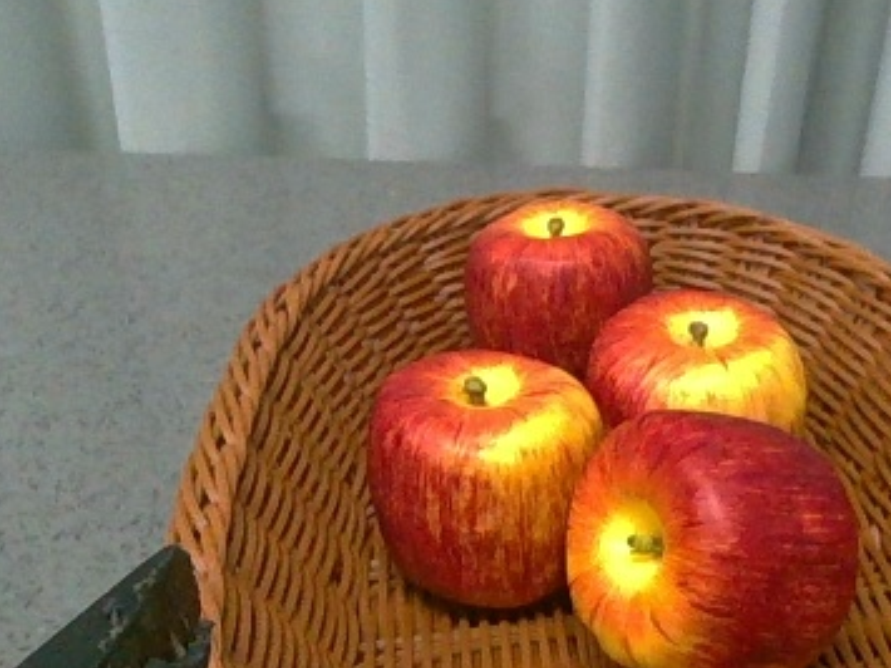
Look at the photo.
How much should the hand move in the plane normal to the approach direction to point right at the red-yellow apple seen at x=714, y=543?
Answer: 3.7 centimeters right, then 7.9 centimeters down
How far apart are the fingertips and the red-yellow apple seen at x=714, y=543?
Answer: 12.7 centimeters
